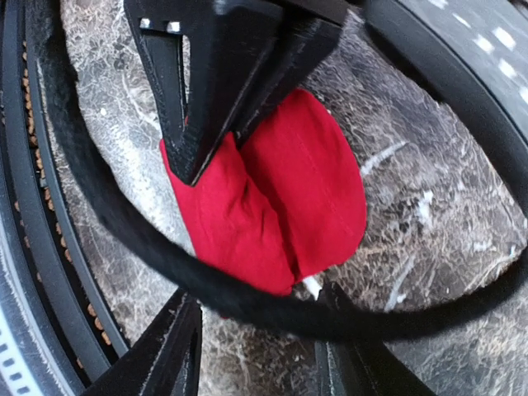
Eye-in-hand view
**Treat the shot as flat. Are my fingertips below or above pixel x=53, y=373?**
above

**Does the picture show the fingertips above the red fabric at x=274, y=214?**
no

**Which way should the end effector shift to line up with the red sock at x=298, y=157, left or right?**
right

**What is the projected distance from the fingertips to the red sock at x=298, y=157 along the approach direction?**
around 6.3cm

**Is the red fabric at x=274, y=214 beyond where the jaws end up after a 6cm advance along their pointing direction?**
no

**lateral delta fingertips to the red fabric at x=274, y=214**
right: 0.5cm

